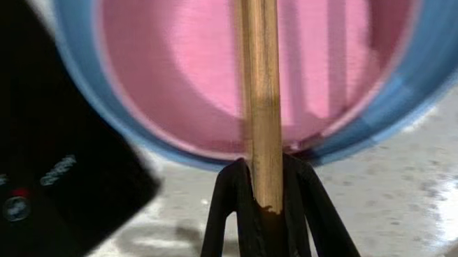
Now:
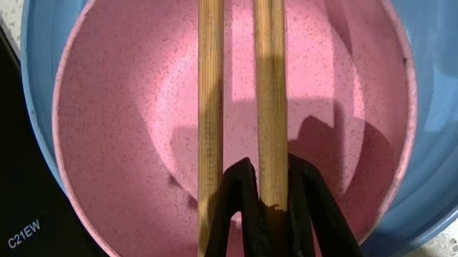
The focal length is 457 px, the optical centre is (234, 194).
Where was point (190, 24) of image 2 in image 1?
out of view
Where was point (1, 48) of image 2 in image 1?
[24, 5]
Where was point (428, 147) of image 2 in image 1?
[428, 33]
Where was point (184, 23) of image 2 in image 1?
out of view
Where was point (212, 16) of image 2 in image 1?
out of view
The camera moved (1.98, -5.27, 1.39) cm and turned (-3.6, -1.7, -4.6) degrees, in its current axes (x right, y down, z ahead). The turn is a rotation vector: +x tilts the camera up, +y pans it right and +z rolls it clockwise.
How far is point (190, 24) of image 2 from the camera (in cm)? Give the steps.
Same point in image 1: out of view, so can't triangulate
Depth by eye ≈ 17.9 cm
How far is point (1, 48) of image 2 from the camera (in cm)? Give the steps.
Same point in image 1: (24, 5)
Lens distortion: small
With the camera's turn undone = (24, 5) rotated by (3.6, 1.7, 4.6) degrees = (51, -43)
Parallax in y = -43 - 48 = -91 px
Pixels from centre = -43 - 194 = -237 px
Depth = (focal length · move down - pixels from centre · move ahead) / parallax = (457 · (-5.27) - (-237) · 1.39) / (-91) = (-2408.39 - (-329.43)) / (-91) = -2078.96 / (-91) = 22.8 cm
